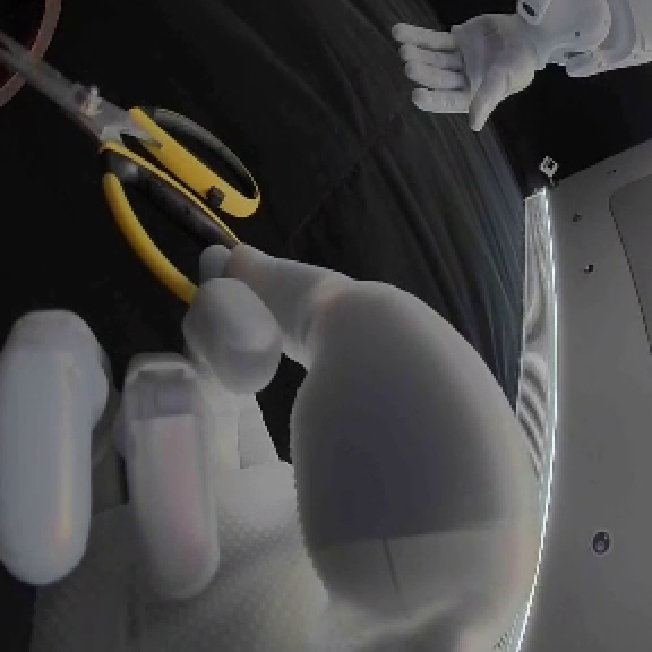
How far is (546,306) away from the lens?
1.720m

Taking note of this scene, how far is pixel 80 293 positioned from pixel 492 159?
2.420 meters

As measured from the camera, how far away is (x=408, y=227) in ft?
3.276

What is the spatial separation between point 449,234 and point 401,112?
44.6 centimetres

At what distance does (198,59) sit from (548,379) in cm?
190.5

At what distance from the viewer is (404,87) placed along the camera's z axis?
117.1 centimetres

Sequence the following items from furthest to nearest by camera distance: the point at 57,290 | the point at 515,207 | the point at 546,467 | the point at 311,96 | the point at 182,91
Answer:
the point at 515,207 → the point at 546,467 → the point at 311,96 → the point at 182,91 → the point at 57,290

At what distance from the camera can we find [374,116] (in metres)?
0.970

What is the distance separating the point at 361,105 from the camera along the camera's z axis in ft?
3.054

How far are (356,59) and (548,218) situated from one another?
2.128 m

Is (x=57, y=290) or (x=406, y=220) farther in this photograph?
(x=406, y=220)

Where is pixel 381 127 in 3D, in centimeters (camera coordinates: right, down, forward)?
(20.6, -55.9, 98.7)

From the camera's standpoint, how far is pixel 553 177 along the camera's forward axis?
7.488ft

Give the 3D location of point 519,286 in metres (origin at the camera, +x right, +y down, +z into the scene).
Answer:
(1.343, -0.215, 1.882)

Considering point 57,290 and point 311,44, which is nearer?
point 57,290

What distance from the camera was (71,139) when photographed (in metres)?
0.345

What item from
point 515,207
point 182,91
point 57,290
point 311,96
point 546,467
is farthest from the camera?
point 515,207

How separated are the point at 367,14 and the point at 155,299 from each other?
1.385 meters

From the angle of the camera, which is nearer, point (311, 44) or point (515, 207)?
point (311, 44)

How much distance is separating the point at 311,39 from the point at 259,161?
502 millimetres

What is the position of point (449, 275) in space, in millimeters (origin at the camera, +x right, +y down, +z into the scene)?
(488, -159, 1148)

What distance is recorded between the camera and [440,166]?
4.126ft

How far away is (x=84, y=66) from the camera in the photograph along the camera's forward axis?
36.7 cm
